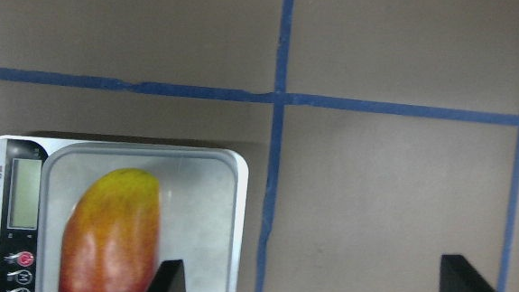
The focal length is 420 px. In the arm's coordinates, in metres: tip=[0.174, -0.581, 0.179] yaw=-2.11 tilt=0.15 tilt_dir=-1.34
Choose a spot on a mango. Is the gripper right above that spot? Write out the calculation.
Mango: at (108, 263)
Spot straight below the gripper: (267, 178)
Error right in the image ≈ -0.115 m
Error up in the image ≈ -0.041 m
Image right, in the arm's axes = (cos(yaw), sin(yaw)) = (cos(-2.11), sin(-2.11)) = (-0.513, -0.858)
Image up, in the arm's axes = (-sin(yaw), cos(yaw)) = (0.858, -0.513)
Move = error right × image right + error up × image up = -0.115 × (-0.513, -0.858) + (-0.041) × (0.858, -0.513) = (0.024, 0.120) m
Goal = tip + move = (0.174, -0.581) + (0.024, 0.120) = (0.198, -0.461) m
Length of the move = √(0.024² + 0.120²) = 0.122 m
Lined up (within 0.02 m)? 0.122 ≥ 0.02, so no
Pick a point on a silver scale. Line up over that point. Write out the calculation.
Silver scale: at (38, 175)
Spot straight below the gripper: (267, 178)
Error right in the image ≈ -0.182 m
Error up in the image ≈ 0.014 m
Image right, in the arm's axes = (cos(yaw), sin(yaw)) = (cos(-2.11), sin(-2.11)) = (-0.513, -0.858)
Image up, in the arm's axes = (-sin(yaw), cos(yaw)) = (0.858, -0.513)
Move = error right × image right + error up × image up = -0.182 × (-0.513, -0.858) + 0.014 × (0.858, -0.513) = (0.105, 0.149) m
Goal = tip + move = (0.174, -0.581) + (0.105, 0.149) = (0.279, -0.432) m
Length of the move = √(0.105² + 0.149²) = 0.182 m
Lined up already (within 0.02 m)? 0.182 ≥ 0.02, so no
